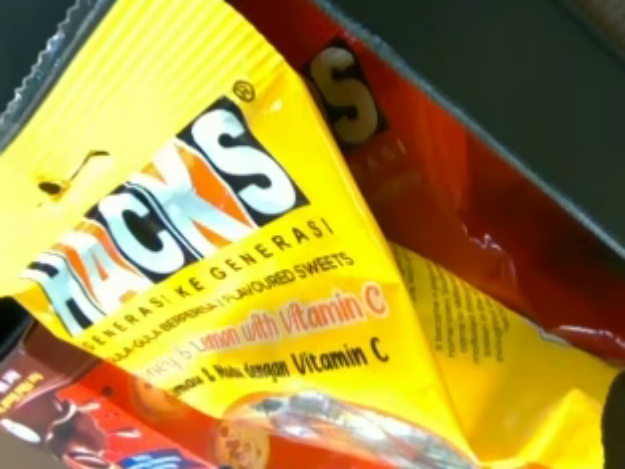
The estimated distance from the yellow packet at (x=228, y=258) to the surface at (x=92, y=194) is 1 in.
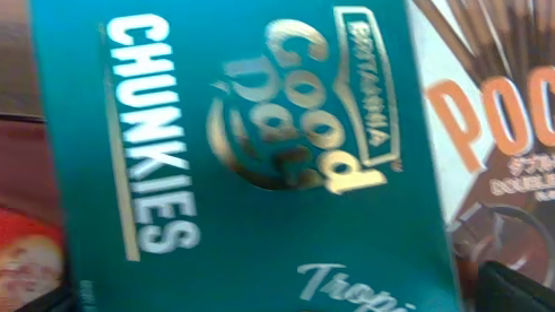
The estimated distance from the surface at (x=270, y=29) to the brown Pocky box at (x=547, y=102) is 3 in.
